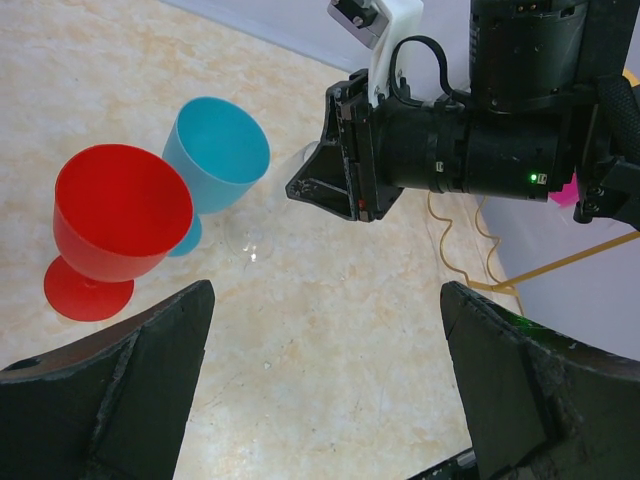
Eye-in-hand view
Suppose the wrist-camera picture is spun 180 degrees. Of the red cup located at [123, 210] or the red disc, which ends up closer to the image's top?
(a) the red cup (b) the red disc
b
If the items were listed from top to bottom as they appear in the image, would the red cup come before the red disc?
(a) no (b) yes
b
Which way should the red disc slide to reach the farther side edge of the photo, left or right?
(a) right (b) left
a
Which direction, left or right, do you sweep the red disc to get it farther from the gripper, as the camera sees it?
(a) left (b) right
a
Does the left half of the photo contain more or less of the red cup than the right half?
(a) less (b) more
b
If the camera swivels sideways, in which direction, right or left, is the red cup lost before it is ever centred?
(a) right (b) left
a
